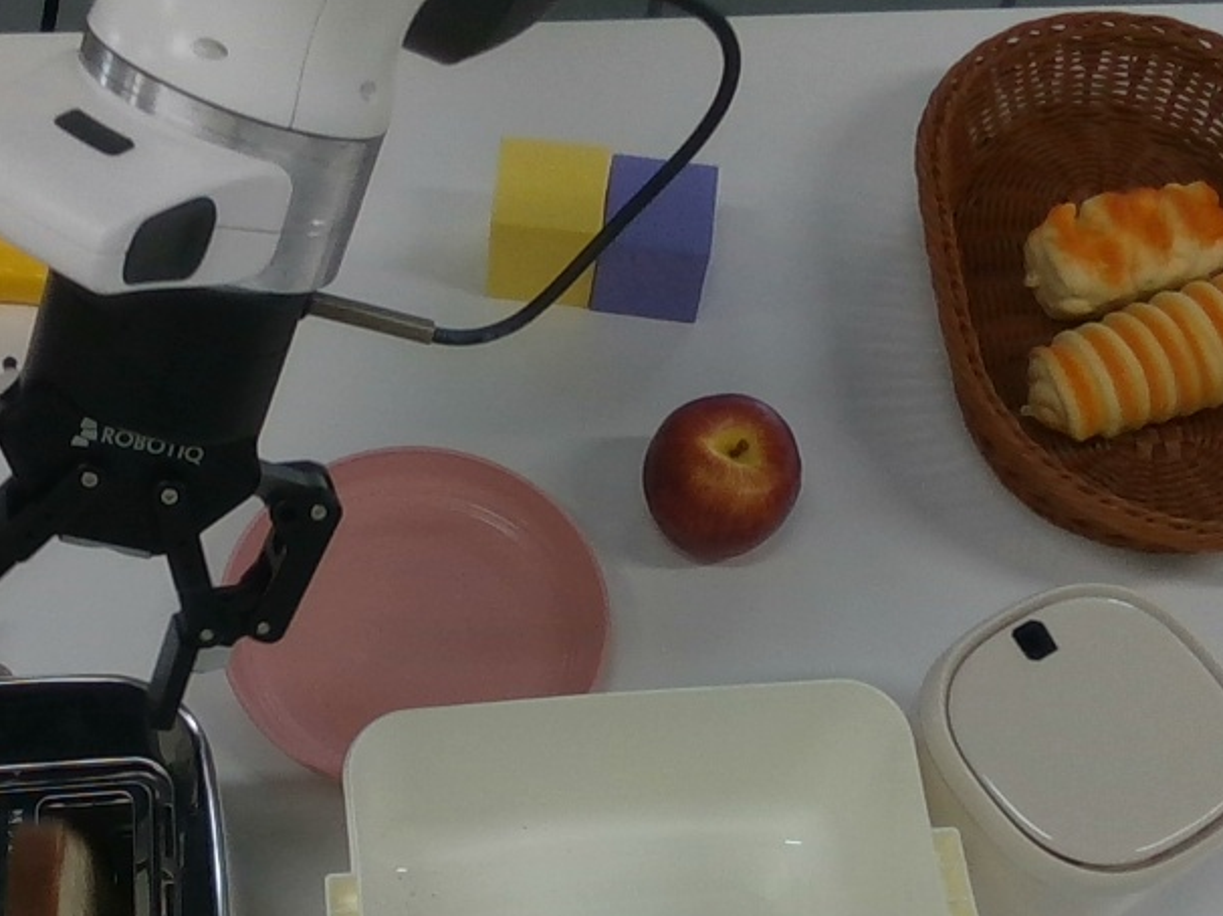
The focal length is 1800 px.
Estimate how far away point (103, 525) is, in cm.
57.0
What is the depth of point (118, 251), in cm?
45.1
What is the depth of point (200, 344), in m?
0.514
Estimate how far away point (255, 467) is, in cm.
57.1
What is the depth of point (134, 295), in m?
0.505
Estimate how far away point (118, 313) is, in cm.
50.8
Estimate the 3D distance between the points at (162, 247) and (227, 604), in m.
0.165
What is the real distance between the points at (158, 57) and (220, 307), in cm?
7.1
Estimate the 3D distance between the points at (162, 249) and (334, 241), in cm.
6.5
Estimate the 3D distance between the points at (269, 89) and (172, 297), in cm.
6.6
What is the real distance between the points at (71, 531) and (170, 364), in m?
0.079
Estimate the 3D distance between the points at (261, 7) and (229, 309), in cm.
8.5
